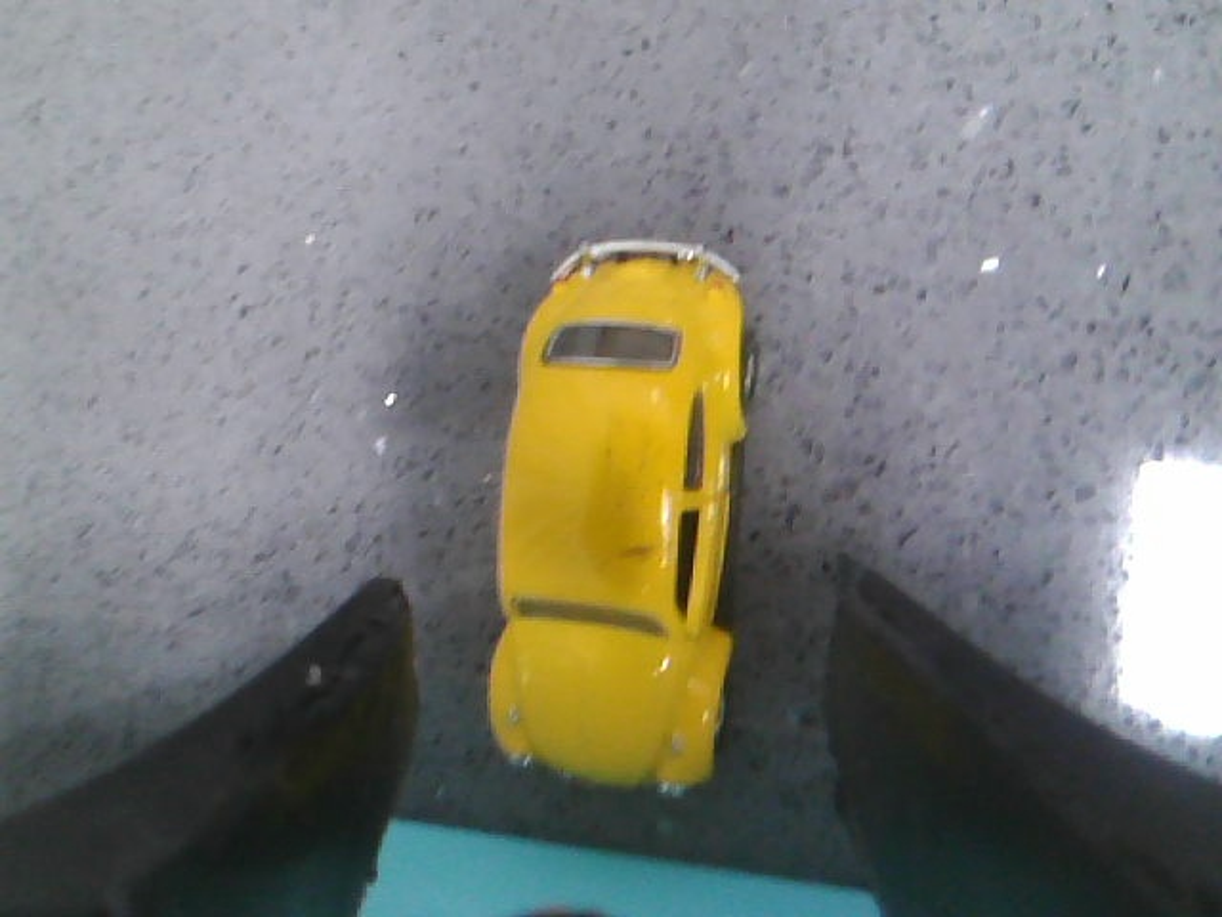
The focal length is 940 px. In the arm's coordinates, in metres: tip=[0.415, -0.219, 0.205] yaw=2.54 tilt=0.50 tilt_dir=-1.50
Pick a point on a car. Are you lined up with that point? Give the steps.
Car: pixel (638, 358)
Where the gripper would land: (704, 611)
Offset right in the picture ~ -0.011 m
Offset up in the picture ~ 0.047 m
Picture right, in the arm's axes = (cos(yaw), sin(yaw)) = (cos(2.54), sin(2.54)) = (-0.824, 0.566)
Picture up, in the arm's axes = (-sin(yaw), cos(yaw)) = (-0.566, -0.824)
Move = offset right * picture right + offset up * picture up = -0.011 * (-0.824, 0.566) + 0.047 * (-0.566, -0.824) = (-0.018, -0.045) m
New position = tip + move = (0.415, -0.219) + (-0.018, -0.045) = (0.397, -0.264) m
Distance to move = sqrt((-0.018)**2 + (-0.045)**2) = 0.048 m
Lined up (within 0.02 m)? 0.048 >= 0.02, so no
